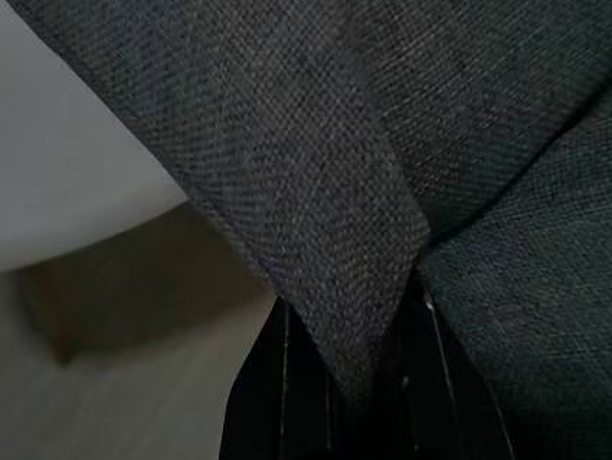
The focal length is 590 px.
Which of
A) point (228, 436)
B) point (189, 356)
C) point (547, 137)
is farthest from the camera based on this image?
point (189, 356)

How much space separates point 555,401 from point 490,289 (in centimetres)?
1.9

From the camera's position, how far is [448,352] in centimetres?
7.5

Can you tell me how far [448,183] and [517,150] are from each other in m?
0.01

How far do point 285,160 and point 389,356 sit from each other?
0.093ft

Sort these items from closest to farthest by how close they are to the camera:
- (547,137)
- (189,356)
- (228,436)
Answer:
(228,436), (547,137), (189,356)

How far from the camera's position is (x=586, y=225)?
93mm

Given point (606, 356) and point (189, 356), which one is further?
point (189, 356)

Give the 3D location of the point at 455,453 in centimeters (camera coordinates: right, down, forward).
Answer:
(1.7, 2.5, 6.8)

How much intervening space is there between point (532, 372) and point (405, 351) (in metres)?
0.03

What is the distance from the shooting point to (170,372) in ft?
2.82

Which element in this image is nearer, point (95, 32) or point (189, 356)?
point (95, 32)

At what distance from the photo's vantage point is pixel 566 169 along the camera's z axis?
0.10 m

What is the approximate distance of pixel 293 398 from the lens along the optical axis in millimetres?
72

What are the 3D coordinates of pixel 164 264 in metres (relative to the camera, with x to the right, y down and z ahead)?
(-0.223, 0.054, 0.933)

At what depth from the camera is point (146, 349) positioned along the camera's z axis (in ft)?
2.87

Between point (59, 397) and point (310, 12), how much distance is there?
2.924 ft

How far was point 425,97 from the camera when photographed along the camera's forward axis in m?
0.09

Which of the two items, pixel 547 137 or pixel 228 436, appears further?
pixel 547 137

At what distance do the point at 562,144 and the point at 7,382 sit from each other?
940mm

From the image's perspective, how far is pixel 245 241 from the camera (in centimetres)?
7.6

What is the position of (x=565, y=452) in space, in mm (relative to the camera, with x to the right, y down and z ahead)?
(38, 32, 86)

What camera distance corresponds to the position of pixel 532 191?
0.10 meters
